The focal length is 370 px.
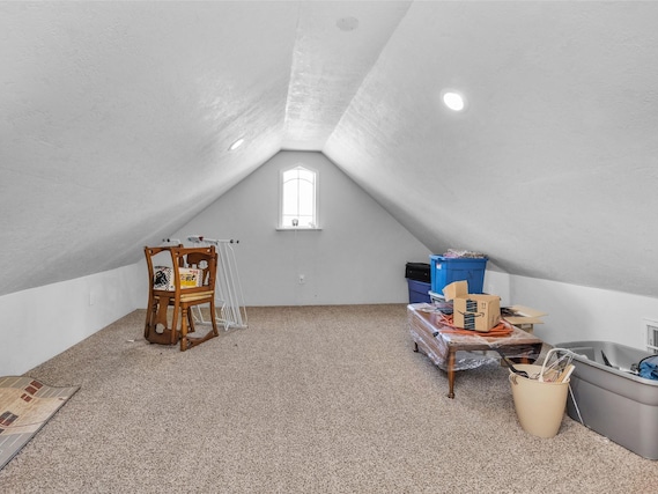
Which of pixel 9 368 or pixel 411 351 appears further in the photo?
pixel 411 351

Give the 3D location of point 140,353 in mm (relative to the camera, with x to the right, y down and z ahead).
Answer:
(-1634, 924, 3182)

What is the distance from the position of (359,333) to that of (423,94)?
2519 millimetres

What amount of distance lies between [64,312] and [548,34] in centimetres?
391

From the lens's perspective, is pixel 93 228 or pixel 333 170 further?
pixel 333 170

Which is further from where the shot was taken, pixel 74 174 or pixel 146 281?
pixel 146 281

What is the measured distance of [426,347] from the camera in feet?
9.14

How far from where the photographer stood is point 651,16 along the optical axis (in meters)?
1.05

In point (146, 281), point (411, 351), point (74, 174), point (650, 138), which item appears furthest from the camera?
point (146, 281)

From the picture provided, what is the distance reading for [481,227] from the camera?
3.19 metres

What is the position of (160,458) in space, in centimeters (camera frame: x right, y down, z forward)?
(-79, 99, 171)

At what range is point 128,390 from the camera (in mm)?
2432

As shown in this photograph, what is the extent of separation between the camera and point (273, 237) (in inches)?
207

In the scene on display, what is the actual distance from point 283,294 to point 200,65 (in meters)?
3.93

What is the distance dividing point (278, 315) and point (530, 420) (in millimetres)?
3298

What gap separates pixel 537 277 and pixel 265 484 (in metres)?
3.06

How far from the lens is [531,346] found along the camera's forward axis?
234 cm

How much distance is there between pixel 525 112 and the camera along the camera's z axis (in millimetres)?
1730

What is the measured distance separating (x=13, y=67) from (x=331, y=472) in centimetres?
183

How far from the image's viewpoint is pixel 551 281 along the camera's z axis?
131 inches

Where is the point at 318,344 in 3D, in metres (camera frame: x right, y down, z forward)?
(-0.10, 0.93, 3.51)

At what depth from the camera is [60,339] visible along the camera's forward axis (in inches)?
124

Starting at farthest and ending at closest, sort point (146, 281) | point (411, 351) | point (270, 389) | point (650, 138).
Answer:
point (146, 281)
point (411, 351)
point (270, 389)
point (650, 138)
